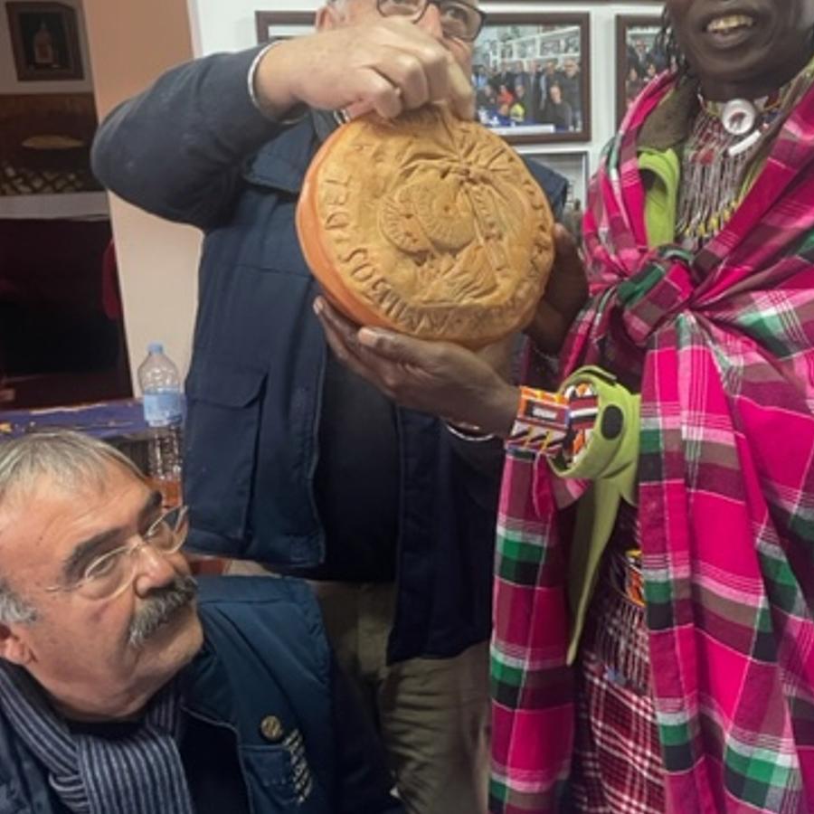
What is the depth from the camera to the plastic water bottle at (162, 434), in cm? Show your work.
Edge pixels: (155, 342), (176, 506)
Real size across the line of sight ≈ 31.5 cm
Apparent size = √((176 − 155)² + (506 − 342)²) = 165 px
Focal length ≈ 1070 px
Depth = focal length × real size / apparent size = 1070 × 31.5 / 165 = 204.3 cm
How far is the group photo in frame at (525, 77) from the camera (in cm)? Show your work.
Edge pixels: (531, 13), (531, 141)
Real size across the line of sight ≈ 20.5 cm
Apparent size = 141 − 13 = 128 px
Depth = focal length × real size / apparent size = 1070 × 20.5 / 128 = 171.4 cm
